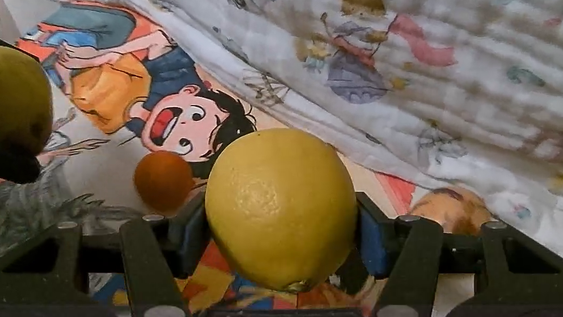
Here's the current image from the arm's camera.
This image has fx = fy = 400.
If you ran a tape measure from the lens to each object, which of the lemon or the small orange fruit at [163, 179] would give the larger reading?
The small orange fruit
For someone opposite the camera, to bring the lemon closer to the small orange fruit at [163, 179], should I say move it to your right or left?
Right
Suppose the small orange fruit at [163, 179] gets bumped rightward in the photo. Does that move it toward the centre?
Yes
